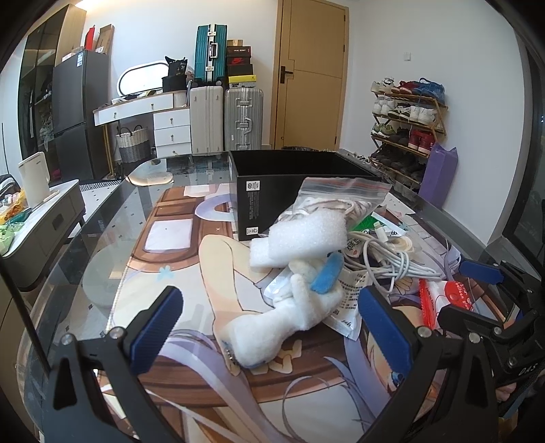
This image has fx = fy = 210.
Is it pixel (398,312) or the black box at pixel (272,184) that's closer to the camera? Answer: Pixel (398,312).
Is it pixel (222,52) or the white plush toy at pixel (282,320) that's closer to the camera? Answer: The white plush toy at pixel (282,320).
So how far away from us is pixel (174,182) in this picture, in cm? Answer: 38.5 cm.
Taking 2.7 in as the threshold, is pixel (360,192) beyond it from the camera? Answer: Yes.
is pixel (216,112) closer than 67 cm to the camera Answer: No.
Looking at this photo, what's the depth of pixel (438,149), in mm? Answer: 974 mm.
